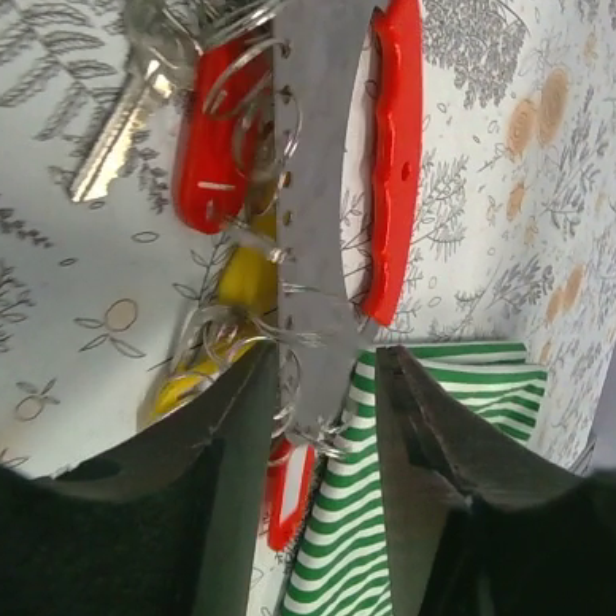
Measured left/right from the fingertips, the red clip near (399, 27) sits 2.2 centimetres right.
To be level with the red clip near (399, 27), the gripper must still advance 9.1 centimetres.
